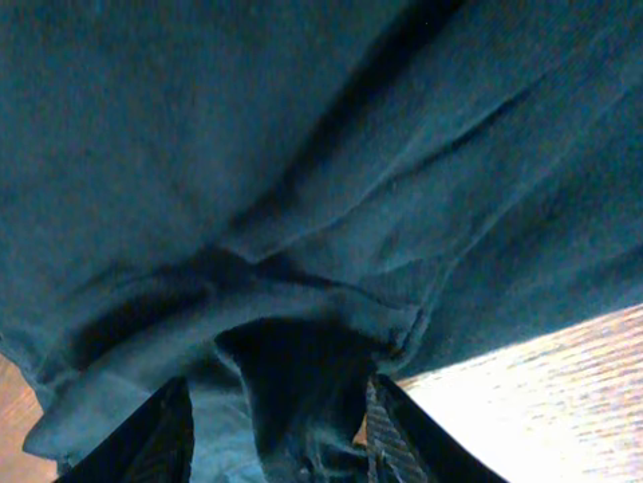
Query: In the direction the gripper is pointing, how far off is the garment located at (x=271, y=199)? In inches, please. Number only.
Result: 1.1
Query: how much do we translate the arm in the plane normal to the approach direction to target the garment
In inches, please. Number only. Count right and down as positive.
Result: (-0.1, -1.4)
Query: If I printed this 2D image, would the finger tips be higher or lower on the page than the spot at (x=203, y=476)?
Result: higher
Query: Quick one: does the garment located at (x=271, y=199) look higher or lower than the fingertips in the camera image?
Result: higher
